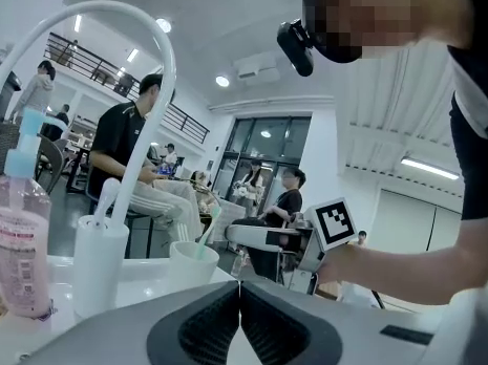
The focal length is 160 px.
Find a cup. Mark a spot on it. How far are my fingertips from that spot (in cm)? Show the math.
Where the fingertips would meet: pixel (247, 273), depth ~ 11.0 cm
Cup: pixel (187, 272), depth ~ 22.2 cm
Ahead = object depth - fingertip depth = 22.2 - 11.0 = 11.2 cm
Right of the fingertips ~ -8.2 cm
Down from the fingertips ~ 5.4 cm
Straight-line distance = sqrt(ahead**2 + right**2 + down**2) = sqrt(11.2**2 + (-8.2)**2 + 5.4**2) = 14.9 cm
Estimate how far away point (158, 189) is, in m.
0.915
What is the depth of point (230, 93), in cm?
573.9
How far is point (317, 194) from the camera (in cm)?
402.7
